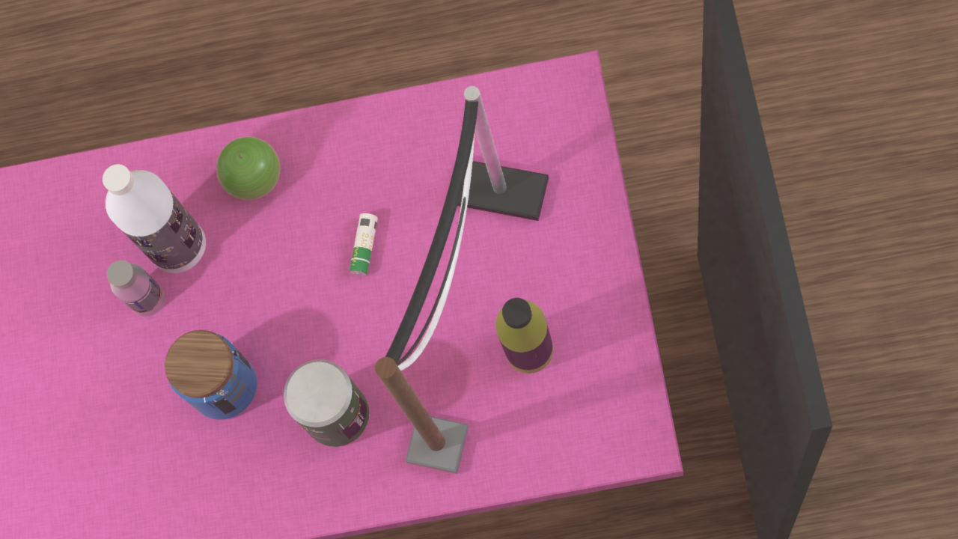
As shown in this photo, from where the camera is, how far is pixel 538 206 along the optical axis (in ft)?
6.18

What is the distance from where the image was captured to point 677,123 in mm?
2858

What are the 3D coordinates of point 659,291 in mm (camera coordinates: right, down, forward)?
(304, 37, 2768)

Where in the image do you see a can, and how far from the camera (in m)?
[326, 403], 1.742 m

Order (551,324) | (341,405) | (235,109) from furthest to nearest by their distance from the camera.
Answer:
(235,109), (551,324), (341,405)

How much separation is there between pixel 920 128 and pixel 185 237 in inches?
56.93

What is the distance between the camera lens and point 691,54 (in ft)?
9.50

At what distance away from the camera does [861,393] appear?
105.32 inches

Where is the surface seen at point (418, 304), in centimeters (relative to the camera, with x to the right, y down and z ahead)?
(-5.8, 3.3, 157.2)

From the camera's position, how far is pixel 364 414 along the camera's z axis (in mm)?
1818

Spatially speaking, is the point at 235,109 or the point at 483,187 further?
the point at 235,109

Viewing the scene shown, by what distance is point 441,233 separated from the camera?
1.62 metres

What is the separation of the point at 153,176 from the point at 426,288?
0.39m

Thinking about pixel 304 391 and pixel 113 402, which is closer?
pixel 304 391

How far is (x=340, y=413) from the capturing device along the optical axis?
1739 mm

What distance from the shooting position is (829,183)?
9.158 feet

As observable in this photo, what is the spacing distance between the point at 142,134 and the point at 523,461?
141.0cm

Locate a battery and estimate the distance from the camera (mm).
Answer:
[363, 244], 1888 mm

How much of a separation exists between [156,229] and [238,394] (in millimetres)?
202
